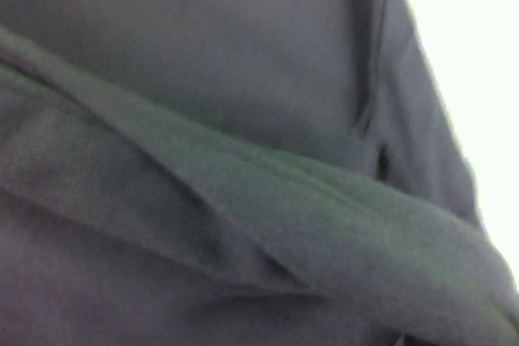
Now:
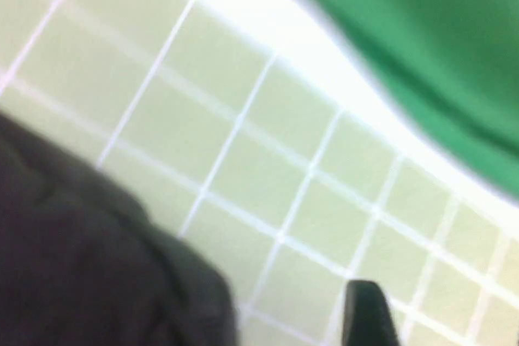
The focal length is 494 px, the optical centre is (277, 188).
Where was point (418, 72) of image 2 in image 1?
out of view
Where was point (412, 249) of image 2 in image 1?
out of view
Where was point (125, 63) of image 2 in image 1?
out of view
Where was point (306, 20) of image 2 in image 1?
out of view
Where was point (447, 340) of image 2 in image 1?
out of view
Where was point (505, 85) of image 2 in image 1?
out of view
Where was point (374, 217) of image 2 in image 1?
out of view
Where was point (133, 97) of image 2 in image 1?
out of view
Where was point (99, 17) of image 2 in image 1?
out of view
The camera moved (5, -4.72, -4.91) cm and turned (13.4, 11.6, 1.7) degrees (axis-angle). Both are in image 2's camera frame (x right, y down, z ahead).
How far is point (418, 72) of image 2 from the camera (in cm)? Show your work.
Match in image 1: out of view, so can't triangulate
Depth by eye ≈ 28.8 cm
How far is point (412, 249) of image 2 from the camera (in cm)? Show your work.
Match in image 1: out of view, so can't triangulate
Depth by eye ≈ 28.5 cm
